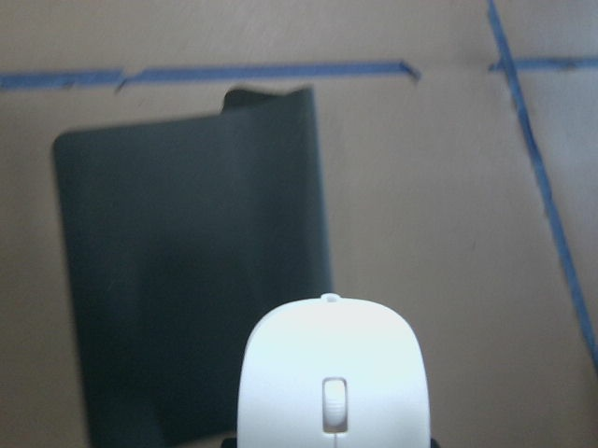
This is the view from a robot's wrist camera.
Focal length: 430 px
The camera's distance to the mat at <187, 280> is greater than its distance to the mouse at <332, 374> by 4in.
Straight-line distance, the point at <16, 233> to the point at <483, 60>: 12in.
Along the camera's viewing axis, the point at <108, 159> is 9in out.
